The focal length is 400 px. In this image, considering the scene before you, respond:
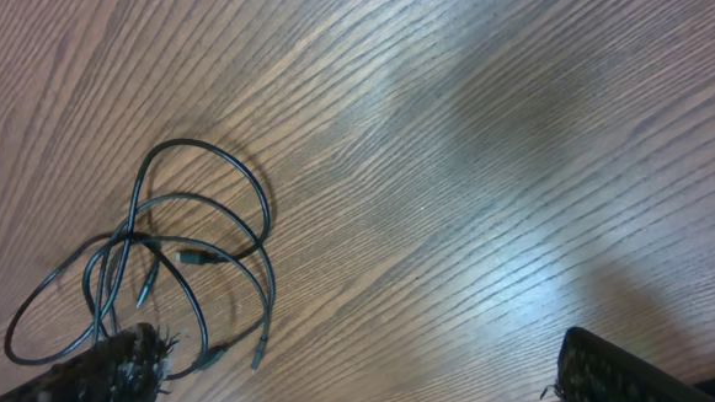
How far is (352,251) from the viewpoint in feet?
1.040

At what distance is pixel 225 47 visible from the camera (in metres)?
0.277

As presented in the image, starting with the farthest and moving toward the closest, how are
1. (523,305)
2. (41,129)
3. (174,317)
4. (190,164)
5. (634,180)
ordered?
1. (174,317)
2. (41,129)
3. (190,164)
4. (523,305)
5. (634,180)

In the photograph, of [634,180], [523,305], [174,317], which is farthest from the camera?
[174,317]

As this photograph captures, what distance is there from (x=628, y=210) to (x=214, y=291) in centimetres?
33.7

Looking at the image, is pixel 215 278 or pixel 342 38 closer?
pixel 342 38

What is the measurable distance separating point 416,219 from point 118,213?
0.265 meters

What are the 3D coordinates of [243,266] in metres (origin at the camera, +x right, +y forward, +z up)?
(-0.098, 0.344, -0.056)

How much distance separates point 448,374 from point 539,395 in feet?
0.250

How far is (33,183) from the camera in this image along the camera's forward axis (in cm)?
37.0

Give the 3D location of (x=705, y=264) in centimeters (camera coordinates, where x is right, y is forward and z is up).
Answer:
(23.1, 25.6, -4.2)

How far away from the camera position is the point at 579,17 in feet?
0.725

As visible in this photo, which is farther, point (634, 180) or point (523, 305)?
point (523, 305)

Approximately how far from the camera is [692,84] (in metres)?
0.220

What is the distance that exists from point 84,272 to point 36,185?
0.091 m

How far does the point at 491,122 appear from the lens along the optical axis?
25.4 cm

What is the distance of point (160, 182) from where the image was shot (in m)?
0.336

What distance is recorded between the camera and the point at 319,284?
338 millimetres

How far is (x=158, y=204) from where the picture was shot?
13.60 inches

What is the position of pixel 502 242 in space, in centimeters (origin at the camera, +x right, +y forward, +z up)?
(10.4, 28.4, -3.0)

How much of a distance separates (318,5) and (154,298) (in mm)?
311

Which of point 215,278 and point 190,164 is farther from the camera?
point 215,278

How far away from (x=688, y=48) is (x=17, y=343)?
2.253 feet
